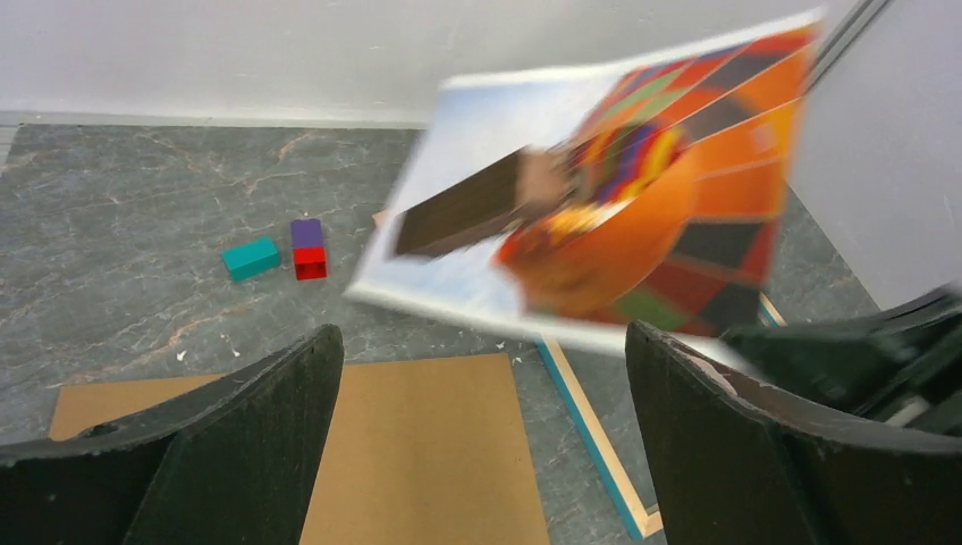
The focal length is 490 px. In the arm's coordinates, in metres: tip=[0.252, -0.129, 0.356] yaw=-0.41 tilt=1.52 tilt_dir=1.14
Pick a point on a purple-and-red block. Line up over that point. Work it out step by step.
Purple-and-red block: pixel (305, 227)
Going straight down, the gripper lands at: (393, 528)
Offset right in the image ≈ -0.127 m
Offset up in the image ≈ 0.286 m
Image right, in the arm's axes = (cos(yaw), sin(yaw)) = (cos(-0.41), sin(-0.41)) = (0.917, -0.399)
Image up, in the arm's axes = (-sin(yaw), cos(yaw)) = (0.399, 0.917)
Move = offset right × image right + offset up × image up = -0.127 × (0.917, -0.399) + 0.286 × (0.399, 0.917) = (-0.002, 0.313) m
New position = tip + move = (0.252, -0.129) + (-0.002, 0.313) = (0.250, 0.184) m
Length of the move = √((-0.002)² + 0.313²) = 0.313 m
Lined up already (within 0.02 m)? 0.313 ≥ 0.02, so no
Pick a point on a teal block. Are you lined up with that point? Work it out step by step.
Teal block: pixel (252, 258)
Going straight down, the gripper lands at: (393, 528)
Offset right in the image ≈ -0.172 m
Offset up in the image ≈ 0.243 m
Image right, in the arm's axes = (cos(yaw), sin(yaw)) = (cos(-0.41), sin(-0.41)) = (0.917, -0.399)
Image up, in the arm's axes = (-sin(yaw), cos(yaw)) = (0.399, 0.917)
Move = offset right × image right + offset up × image up = -0.172 × (0.917, -0.399) + 0.243 × (0.399, 0.917) = (-0.061, 0.291) m
New position = tip + move = (0.252, -0.129) + (-0.061, 0.291) = (0.191, 0.162) m
Length of the move = √((-0.061)² + 0.291²) = 0.297 m
Lined up (within 0.02 m)? 0.297 ≥ 0.02, so no
